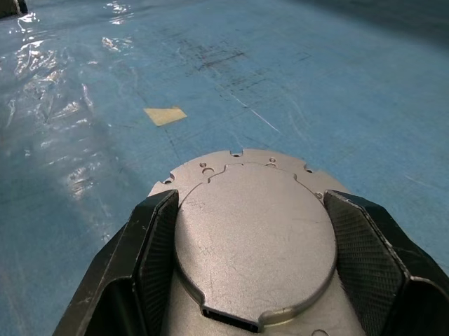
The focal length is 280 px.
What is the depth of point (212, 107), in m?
0.22
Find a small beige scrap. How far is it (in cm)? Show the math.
Position in the image: (161, 117)
Endpoints: (150, 117), (186, 115)
Span in the image = √((186 - 150)² + (117 - 115)²) = 36 px
Actual span ≈ 2.7 cm
Depth = focal length × actual span / span in the image = 280 × 2.7 / 36 = 21.0 cm
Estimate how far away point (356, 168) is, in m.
0.17
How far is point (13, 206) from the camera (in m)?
0.16
